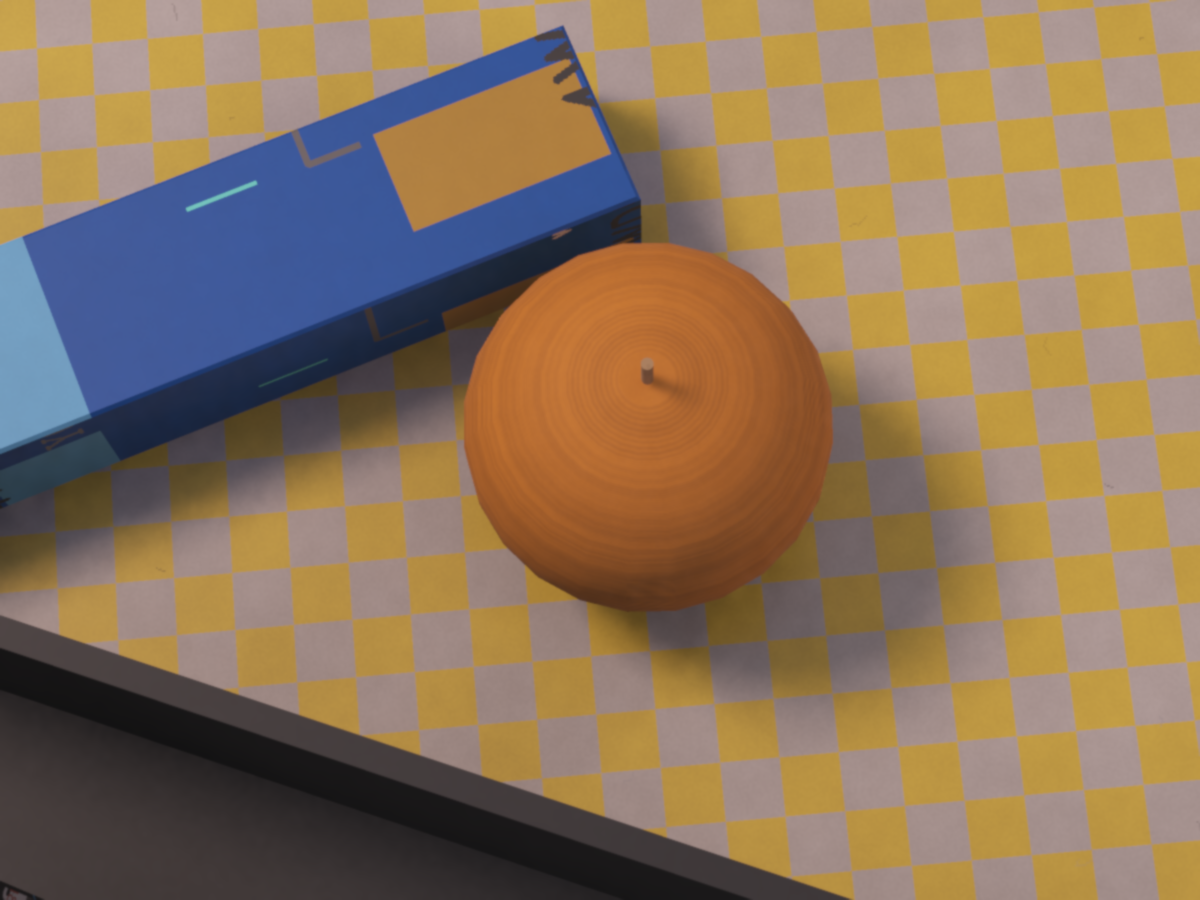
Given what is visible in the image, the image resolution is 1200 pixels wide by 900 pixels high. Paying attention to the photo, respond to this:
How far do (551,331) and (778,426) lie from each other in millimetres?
50

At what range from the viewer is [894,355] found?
2.180 ft

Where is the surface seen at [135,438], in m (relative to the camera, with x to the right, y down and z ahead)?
(-0.102, -0.003, 0.650)

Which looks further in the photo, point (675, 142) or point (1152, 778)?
point (675, 142)

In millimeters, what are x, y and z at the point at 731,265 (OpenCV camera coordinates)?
(27, -38, 616)

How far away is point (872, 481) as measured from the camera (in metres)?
0.657

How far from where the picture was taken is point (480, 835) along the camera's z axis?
1.988ft

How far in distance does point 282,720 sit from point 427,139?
0.464 ft

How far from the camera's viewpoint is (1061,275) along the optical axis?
66.9cm

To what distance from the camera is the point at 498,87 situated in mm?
644

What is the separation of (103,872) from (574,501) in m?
0.136

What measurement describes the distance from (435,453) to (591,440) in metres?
0.080

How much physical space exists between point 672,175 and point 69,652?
188mm

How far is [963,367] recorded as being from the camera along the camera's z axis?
2.177ft

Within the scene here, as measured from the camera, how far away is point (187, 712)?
1.881ft

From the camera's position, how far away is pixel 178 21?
2.262 ft

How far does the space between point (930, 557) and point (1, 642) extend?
0.672 ft

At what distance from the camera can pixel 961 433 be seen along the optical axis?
659 mm

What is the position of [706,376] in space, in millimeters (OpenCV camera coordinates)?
(21, -15, 591)
